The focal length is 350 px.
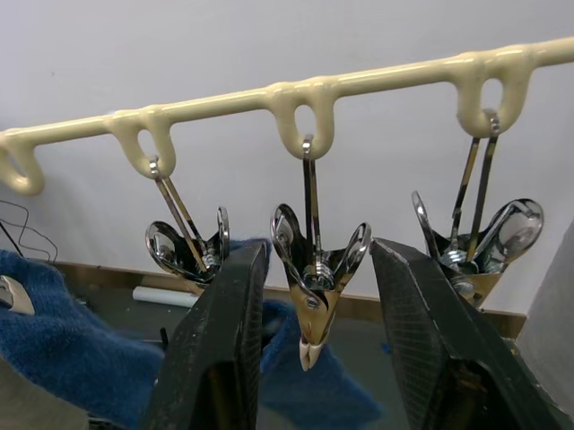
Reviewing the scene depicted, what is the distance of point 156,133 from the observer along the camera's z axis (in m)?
0.120

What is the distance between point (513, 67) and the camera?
4.01 inches

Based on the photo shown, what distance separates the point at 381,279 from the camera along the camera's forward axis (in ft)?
0.326

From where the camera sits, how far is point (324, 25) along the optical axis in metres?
0.705

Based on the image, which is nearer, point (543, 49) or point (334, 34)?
point (543, 49)

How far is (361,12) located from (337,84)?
2.257 ft

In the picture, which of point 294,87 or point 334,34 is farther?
point 334,34

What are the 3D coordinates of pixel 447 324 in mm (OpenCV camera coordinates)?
(29, 21, 64)

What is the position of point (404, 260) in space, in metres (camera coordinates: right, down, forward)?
(0.027, 0.011, 0.082)

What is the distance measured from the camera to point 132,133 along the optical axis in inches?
4.69

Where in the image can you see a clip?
(312, 268)

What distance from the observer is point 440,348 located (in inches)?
2.42

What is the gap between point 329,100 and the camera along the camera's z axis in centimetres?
10.8

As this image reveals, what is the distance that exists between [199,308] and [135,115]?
7.6 cm

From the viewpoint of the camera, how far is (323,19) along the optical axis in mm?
699
